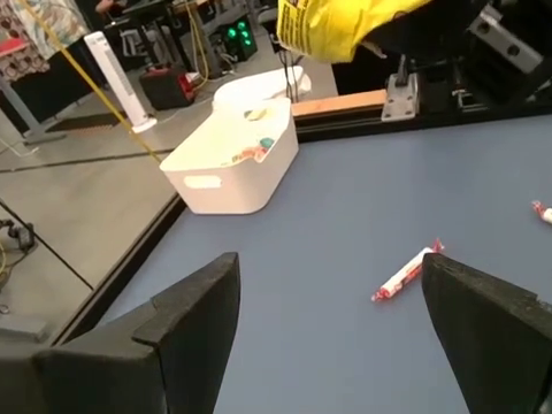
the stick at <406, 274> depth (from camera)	0.33 m
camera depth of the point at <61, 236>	2.59 m
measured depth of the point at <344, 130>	0.59 m
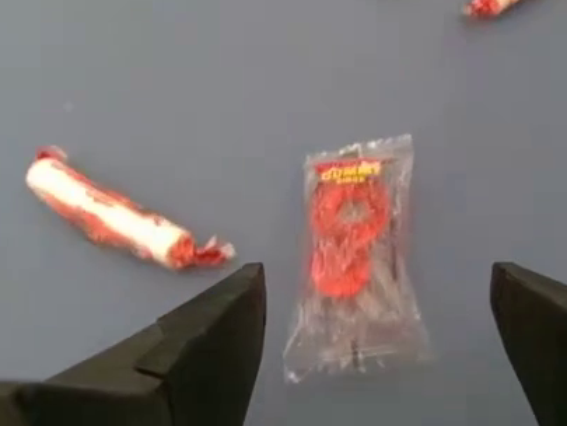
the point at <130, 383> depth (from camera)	0.06 m
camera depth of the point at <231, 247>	0.15 m
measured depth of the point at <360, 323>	0.13 m
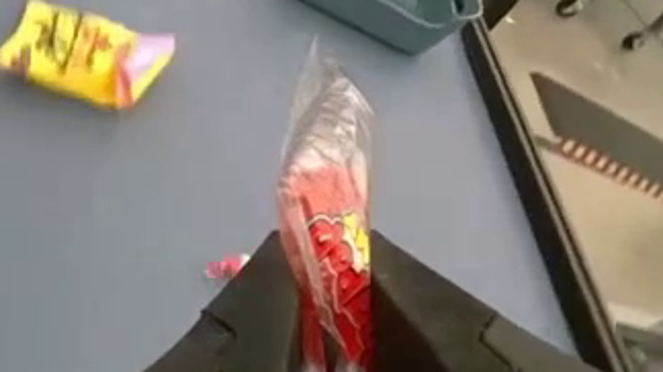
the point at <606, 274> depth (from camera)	2.31 m
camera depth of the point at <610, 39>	3.88 m
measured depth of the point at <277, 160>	0.37 m
